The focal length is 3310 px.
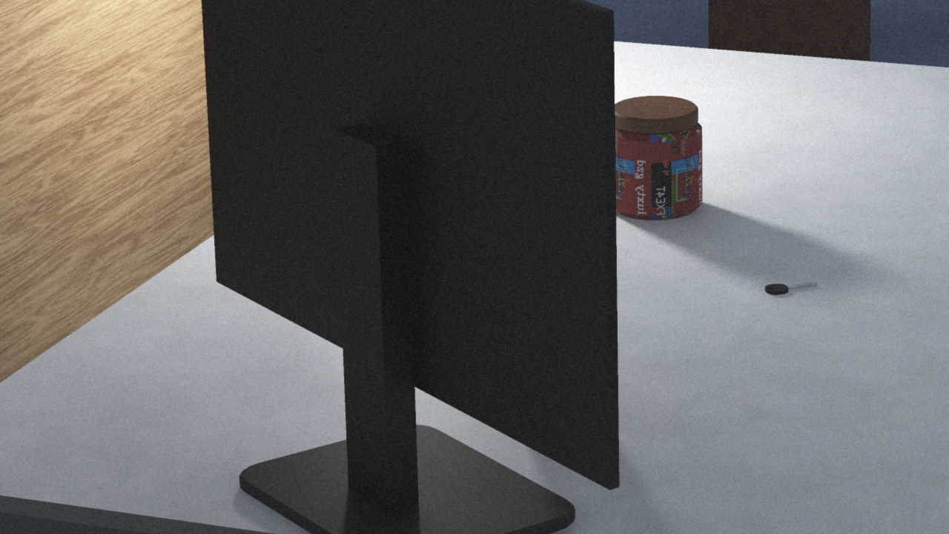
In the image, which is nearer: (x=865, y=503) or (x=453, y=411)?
(x=865, y=503)

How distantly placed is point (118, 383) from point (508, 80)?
0.605m

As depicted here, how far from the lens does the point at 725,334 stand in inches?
106.28

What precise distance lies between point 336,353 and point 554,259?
1.849ft

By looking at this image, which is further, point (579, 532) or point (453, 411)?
point (453, 411)

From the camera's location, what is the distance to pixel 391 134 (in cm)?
228.4

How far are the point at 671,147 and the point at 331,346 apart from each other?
1.407 ft

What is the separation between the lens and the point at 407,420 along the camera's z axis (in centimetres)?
233.2

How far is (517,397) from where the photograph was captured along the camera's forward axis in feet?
7.280

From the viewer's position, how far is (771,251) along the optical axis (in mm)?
2893

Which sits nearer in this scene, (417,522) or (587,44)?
(587,44)

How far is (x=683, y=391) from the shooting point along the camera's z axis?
8.461 feet

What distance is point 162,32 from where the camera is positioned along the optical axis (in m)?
3.484

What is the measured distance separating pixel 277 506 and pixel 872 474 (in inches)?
17.08

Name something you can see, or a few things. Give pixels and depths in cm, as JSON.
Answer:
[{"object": "monitor", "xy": [426, 242], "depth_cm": 227.7}, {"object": "key", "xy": [785, 288], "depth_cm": 279.0}]

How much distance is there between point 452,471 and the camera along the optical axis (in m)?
2.412

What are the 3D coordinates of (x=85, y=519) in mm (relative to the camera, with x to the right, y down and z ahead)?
(-200, 130, 1701)

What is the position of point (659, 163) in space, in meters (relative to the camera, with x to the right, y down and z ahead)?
(0.165, -0.093, 2.960)
